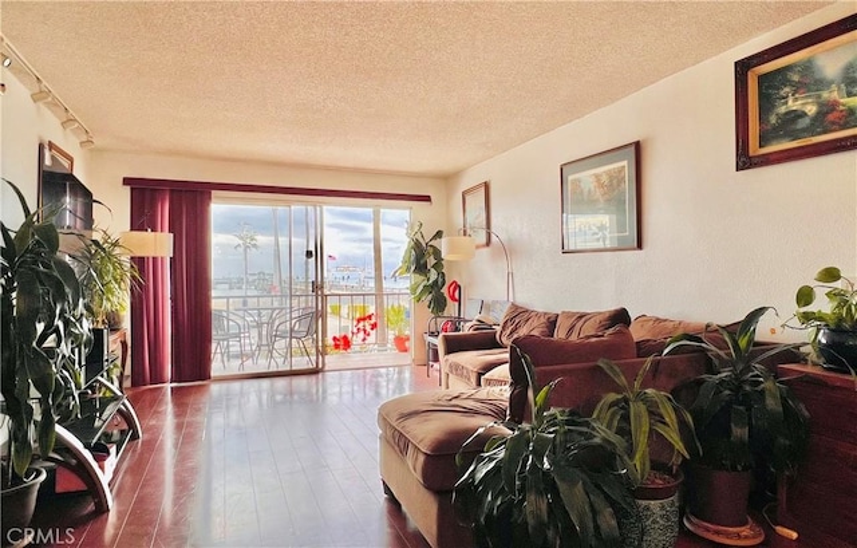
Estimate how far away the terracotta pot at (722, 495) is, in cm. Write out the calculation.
Edges: (684, 491), (750, 491)
Physical span ~ 28.0 cm
Span in pixels = 750 - 684 = 66 px
Focal length ~ 480 px
Distance from the camera = focal length * physical span / span in pixels = 480 * 28.0 / 66 = 203.6 cm
